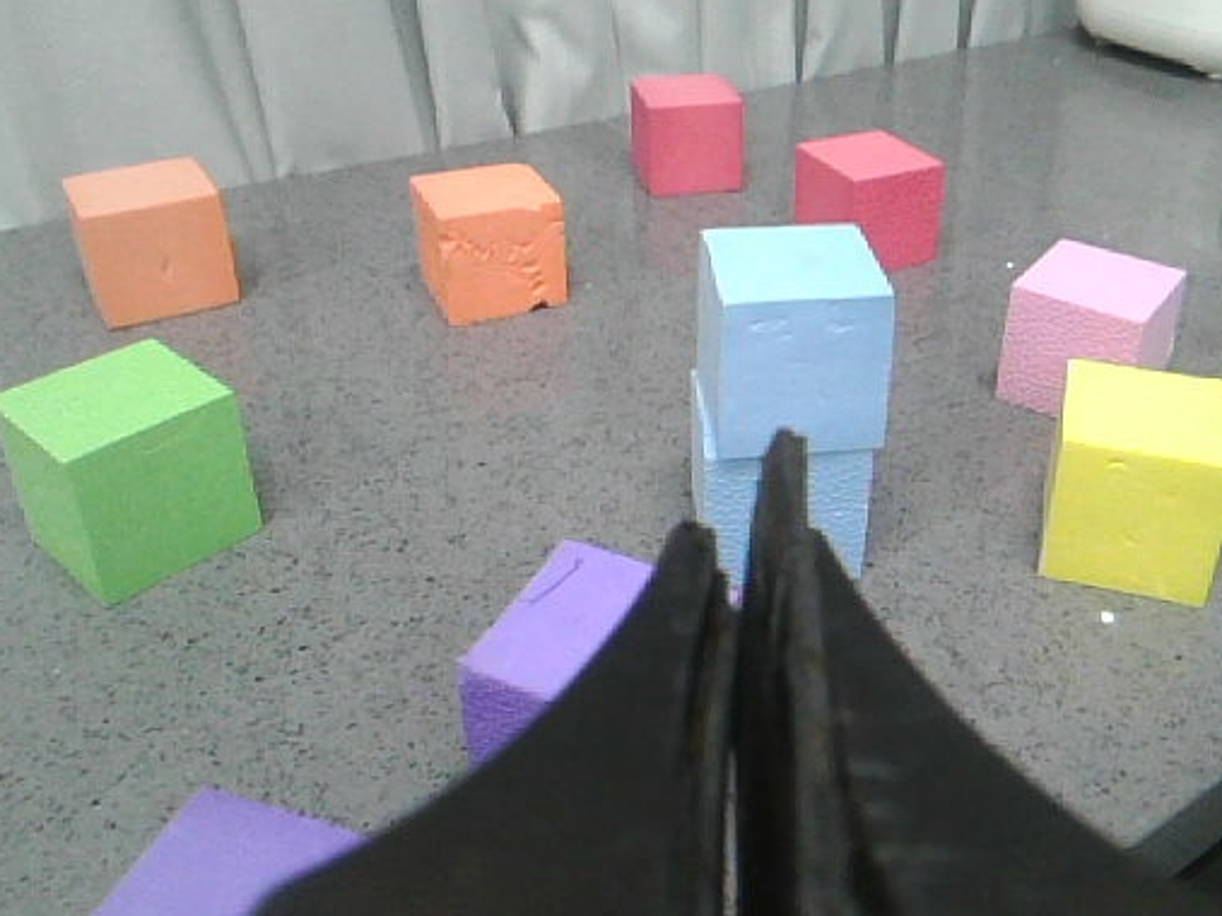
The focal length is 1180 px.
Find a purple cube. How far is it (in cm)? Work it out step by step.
Location: (524, 661)
Edges: (466, 728), (616, 554)
Apparent size = √((616 − 466)² + (728 − 554)²) = 230 px
Physical size ≈ 6.3 cm
Distance = focal length × physical size / apparent size = 1180 × 6.3 / 230 = 32.3 cm
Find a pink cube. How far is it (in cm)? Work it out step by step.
Location: (1090, 300)
Edges: (1008, 316), (1171, 350)
Apparent size = √((1171 − 1008)² + (350 − 316)²) = 167 px
Physical size ≈ 8.0 cm
Distance = focal length × physical size / apparent size = 1180 × 8.0 / 167 = 56.5 cm
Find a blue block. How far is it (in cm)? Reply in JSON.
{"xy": [796, 300], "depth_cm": 37.9}
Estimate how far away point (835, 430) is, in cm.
40.5
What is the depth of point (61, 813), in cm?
34.4
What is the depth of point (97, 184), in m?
0.59
